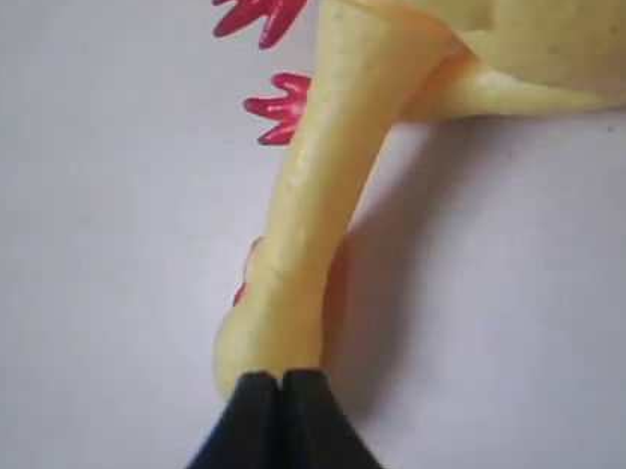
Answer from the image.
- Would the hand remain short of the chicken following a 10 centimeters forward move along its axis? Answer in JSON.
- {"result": false}
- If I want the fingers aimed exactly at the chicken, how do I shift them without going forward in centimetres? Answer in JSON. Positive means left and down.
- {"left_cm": -5.0, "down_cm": -6.1}
